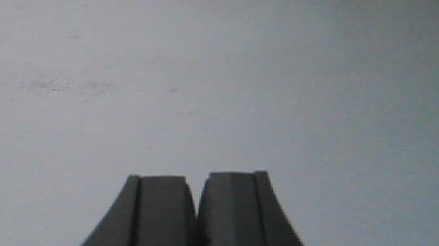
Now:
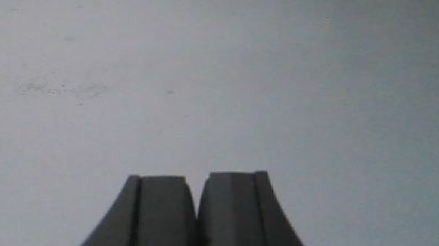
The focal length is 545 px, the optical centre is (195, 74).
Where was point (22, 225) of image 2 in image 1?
[27, 221]
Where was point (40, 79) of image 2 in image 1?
[44, 78]
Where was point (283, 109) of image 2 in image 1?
[286, 108]
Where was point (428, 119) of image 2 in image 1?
[430, 118]
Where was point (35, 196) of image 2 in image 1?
[40, 193]
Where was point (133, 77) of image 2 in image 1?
[136, 76]
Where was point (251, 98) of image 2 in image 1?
[254, 97]
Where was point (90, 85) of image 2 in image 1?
[94, 83]
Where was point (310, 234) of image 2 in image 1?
[311, 231]
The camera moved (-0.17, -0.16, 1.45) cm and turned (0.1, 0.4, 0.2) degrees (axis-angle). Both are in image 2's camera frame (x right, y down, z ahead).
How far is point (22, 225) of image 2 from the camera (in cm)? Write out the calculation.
In image 1: (27, 221)
Lens distortion: small
Without the rotation = (27, 221) rotated by (-0.1, -0.4, -0.2) degrees = (23, 223)
Shift in y = 223 - 225 = -2 px, too small to triangulate
Depth ≈ 140.3 cm
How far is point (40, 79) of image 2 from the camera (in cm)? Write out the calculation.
In image 1: (44, 78)
Lens distortion: small
Without the rotation = (44, 78) rotated by (-0.1, -0.4, -0.2) degrees = (40, 79)
Shift in x = 40 - 40 = 0 px, too small to triangulate
Depth ≈ 213.3 cm
